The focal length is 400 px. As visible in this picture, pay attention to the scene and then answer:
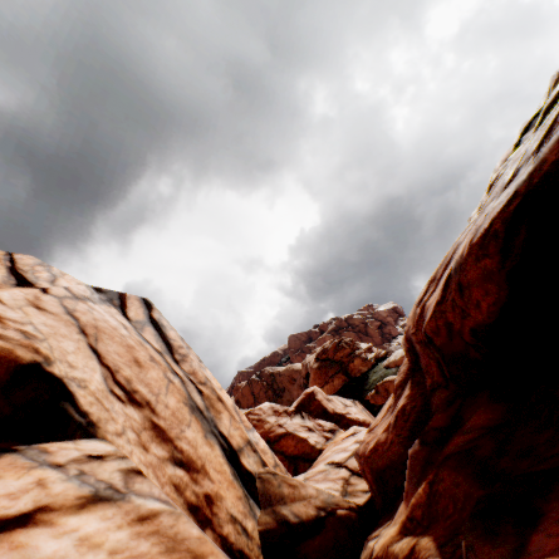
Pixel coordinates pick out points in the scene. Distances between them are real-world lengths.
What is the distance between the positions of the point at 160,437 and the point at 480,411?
8.25 m

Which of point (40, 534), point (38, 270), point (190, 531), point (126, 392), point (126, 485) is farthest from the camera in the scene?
point (38, 270)

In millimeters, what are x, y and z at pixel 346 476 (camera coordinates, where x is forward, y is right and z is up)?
(18713, 3088, -9434)

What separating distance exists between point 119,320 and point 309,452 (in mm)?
17880

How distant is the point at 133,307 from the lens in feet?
52.0

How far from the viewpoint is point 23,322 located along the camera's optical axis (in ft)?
29.5

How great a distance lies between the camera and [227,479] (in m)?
12.8

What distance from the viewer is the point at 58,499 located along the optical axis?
566 cm

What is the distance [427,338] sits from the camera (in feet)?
33.3

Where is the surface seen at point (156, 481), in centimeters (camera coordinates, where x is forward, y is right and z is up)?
(949, -310, -510)

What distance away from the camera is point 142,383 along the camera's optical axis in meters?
12.1

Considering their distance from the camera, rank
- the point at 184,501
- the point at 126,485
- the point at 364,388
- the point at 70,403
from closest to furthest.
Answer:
the point at 126,485 → the point at 70,403 → the point at 184,501 → the point at 364,388

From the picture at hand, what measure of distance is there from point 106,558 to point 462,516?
6303 mm

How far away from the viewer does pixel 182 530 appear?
18.3ft

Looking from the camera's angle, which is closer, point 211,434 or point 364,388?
point 211,434

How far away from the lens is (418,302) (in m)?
12.0

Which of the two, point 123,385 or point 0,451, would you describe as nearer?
point 0,451

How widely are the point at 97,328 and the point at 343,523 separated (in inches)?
399

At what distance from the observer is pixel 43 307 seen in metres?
10.4

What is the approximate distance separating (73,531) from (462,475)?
273 inches

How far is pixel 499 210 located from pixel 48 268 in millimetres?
13938

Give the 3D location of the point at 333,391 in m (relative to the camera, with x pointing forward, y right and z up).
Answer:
(68.53, 8.97, -19.50)
